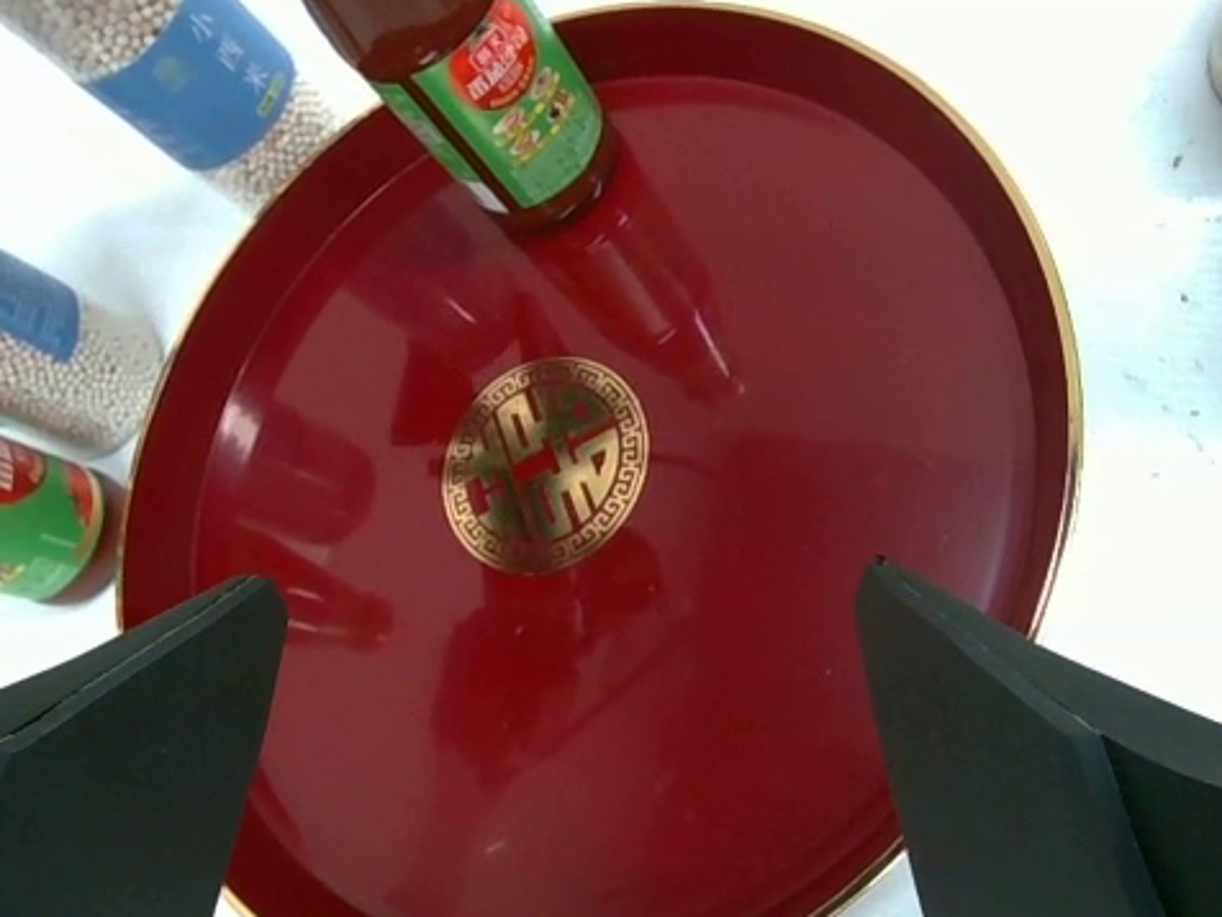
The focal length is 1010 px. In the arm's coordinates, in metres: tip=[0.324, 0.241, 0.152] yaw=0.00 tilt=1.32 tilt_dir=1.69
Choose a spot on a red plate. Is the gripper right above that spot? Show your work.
Red plate: at (802, 610)
Going straight down, the gripper lands at: (793, 724)
Error right in the image ≈ 0.005 m
Error up in the image ≈ 0.029 m
Image right, in the arm's axes = (cos(yaw), sin(yaw)) = (cos(0.00), sin(0.00)) = (1.000, 0.000)
Image up, in the arm's axes = (-sin(yaw), cos(yaw)) = (0.000, 1.000)
Move = error right · image right + error up · image up = 0.005 · (1.000, 0.000) + 0.029 · (0.000, 1.000) = (0.005, 0.029) m
Goal = tip + move = (0.324, 0.241) + (0.005, 0.029) = (0.329, 0.270) m
Length of the move = √(0.005² + 0.029²) = 0.029 m
Lined up (within 0.02 m)? 0.029 ≥ 0.02, so no
